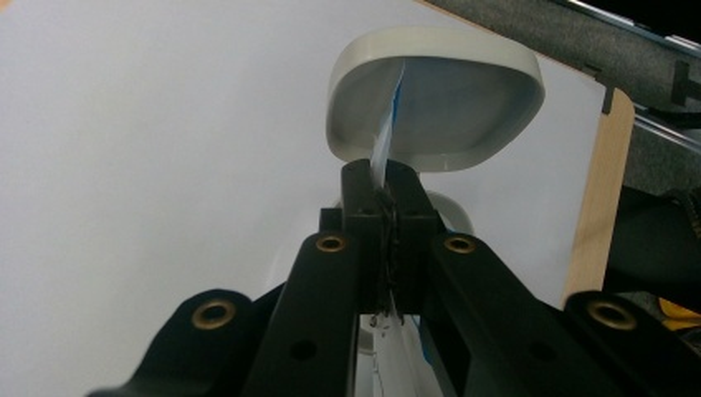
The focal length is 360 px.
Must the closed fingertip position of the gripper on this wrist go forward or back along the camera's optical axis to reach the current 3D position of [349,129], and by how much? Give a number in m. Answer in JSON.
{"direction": "forward", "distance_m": 0.037}

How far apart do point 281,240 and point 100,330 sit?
12.8 centimetres

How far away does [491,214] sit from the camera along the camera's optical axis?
0.288m

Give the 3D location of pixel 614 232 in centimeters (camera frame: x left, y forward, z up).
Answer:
(-24.3, 32.5, -3.2)

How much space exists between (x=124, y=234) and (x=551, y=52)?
1372mm

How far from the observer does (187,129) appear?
0.279 m

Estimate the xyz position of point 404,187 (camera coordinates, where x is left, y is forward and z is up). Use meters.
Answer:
(-0.016, 0.104, 0.003)

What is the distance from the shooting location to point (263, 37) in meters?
0.315

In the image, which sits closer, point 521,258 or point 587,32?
point 521,258

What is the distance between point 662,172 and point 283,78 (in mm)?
1299

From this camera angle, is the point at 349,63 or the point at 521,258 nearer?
the point at 349,63

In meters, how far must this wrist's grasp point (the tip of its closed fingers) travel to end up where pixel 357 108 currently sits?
0.045

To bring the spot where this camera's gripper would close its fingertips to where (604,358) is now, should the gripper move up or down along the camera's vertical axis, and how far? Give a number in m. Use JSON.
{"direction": "down", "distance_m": 0.019}

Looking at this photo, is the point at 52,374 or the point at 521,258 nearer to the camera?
the point at 52,374

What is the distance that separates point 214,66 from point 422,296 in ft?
0.928

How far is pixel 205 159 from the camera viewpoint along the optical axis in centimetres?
27.3

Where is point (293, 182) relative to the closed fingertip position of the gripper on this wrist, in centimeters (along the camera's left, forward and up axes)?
(5.3, 16.3, 1.8)

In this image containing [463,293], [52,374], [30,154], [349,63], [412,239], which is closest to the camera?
[463,293]

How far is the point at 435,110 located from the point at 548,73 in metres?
0.270

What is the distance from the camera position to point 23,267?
23.4 centimetres

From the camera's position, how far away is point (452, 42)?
102 mm

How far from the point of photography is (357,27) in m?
0.331

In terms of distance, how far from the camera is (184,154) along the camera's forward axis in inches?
10.72

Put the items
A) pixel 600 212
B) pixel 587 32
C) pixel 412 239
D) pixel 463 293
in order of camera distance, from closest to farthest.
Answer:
pixel 463 293, pixel 412 239, pixel 600 212, pixel 587 32

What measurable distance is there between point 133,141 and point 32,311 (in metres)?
0.129

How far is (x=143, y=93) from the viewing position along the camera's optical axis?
28.4 cm

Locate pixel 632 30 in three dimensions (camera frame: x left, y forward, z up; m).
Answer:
(-0.981, 1.227, 0.577)
